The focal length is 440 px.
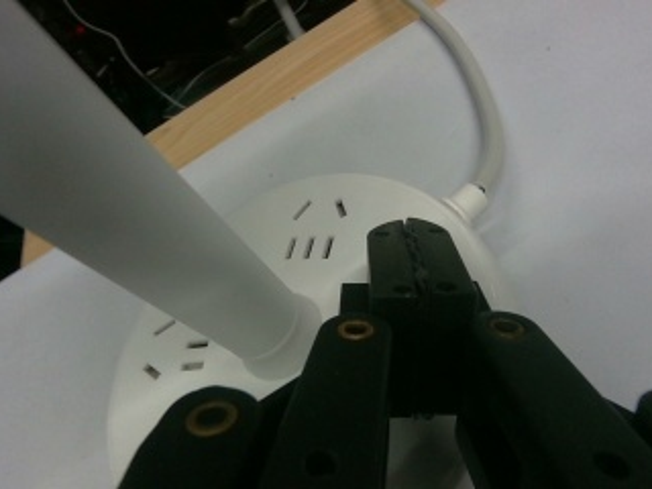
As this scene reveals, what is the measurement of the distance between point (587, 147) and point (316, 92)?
136 mm

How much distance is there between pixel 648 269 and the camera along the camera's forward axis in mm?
117

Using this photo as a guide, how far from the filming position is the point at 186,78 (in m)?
1.663

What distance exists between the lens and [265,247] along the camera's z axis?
0.143 meters

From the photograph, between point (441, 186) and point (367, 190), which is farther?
point (441, 186)

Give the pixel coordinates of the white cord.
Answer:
(487, 111)

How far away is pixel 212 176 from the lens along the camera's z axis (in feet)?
0.750

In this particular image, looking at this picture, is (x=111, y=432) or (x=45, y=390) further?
(x=45, y=390)

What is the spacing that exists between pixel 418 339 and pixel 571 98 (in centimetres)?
13.5

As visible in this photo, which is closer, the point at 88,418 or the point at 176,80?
the point at 88,418

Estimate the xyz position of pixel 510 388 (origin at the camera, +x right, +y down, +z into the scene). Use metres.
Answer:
(0.025, 0.020, 0.058)

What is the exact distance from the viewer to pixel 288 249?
0.456 ft

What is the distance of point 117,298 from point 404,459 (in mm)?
170

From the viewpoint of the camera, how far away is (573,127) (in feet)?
0.505

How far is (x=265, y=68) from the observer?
1.016ft

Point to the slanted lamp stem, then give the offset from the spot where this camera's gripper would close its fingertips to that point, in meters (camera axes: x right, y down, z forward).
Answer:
[84,184], offset (-0.054, -0.016, -0.045)

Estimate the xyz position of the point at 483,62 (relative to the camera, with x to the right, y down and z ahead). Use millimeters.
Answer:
(71, -82, 193)

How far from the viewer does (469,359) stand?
7.4 centimetres

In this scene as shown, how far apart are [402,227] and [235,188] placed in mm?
130
